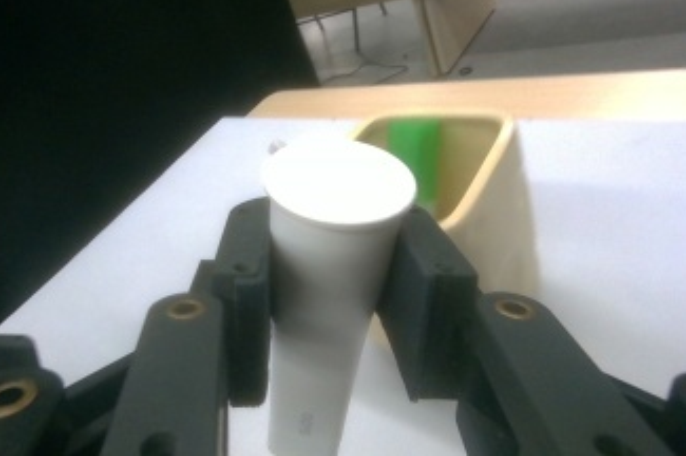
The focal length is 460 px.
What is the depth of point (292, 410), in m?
0.121
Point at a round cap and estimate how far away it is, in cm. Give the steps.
Position in the image: (336, 180)
Endpoints: (264, 181), (414, 181)
Size in pixels = 414 - 264 = 150 px
True size ≈ 2.9 cm
Distance from the camera = focal length × true size / size in pixels = 460 × 2.9 / 150 = 8.9 cm
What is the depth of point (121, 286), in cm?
43.0
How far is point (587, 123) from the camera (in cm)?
33.6
